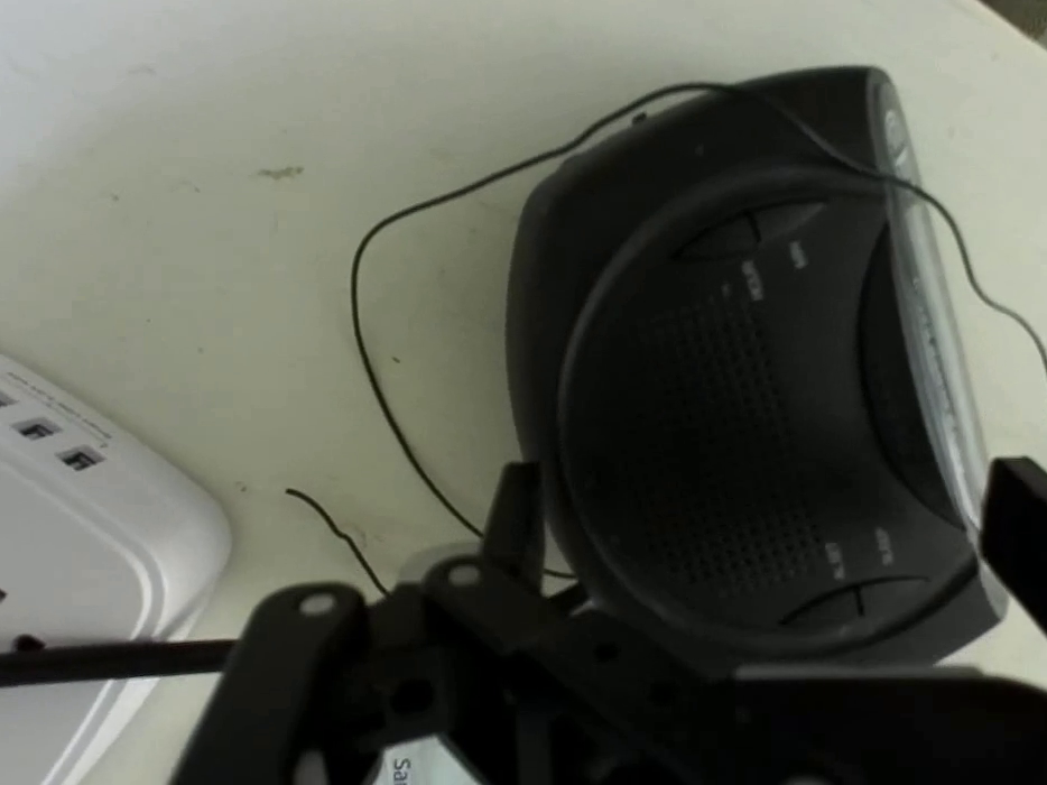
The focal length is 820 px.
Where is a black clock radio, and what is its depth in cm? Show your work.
Pixel: (747, 424)
Opposite edges: (522, 446), (957, 346)
Size in pixels = √((957 − 522)² + (446 − 346)²) = 446 px
Actual size ≈ 9.0 cm
Depth = focal length × actual size ÷ size in pixels = 820 × 9.0 ÷ 446 = 16.5 cm
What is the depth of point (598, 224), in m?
0.16
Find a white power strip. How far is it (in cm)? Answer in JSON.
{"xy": [58, 536], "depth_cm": 15.5}
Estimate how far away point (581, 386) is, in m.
0.16
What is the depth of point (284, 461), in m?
0.20
